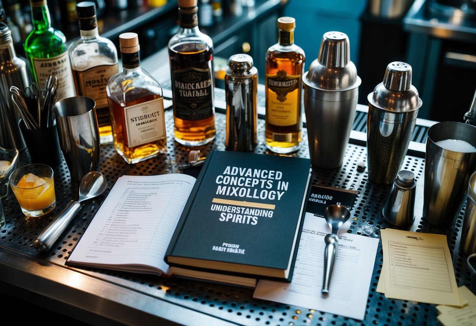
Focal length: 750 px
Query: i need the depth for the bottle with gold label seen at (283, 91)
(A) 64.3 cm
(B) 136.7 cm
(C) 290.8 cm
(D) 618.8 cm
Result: (B)
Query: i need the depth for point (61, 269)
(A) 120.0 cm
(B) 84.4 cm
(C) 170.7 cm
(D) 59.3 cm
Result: (A)
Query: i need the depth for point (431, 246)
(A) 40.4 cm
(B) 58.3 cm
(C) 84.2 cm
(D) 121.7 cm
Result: (D)
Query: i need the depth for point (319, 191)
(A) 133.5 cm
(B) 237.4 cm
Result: (A)
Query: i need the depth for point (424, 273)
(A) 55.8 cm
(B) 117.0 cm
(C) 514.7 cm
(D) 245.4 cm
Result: (B)
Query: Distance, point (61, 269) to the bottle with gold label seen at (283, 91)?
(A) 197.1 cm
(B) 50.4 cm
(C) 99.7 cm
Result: (B)
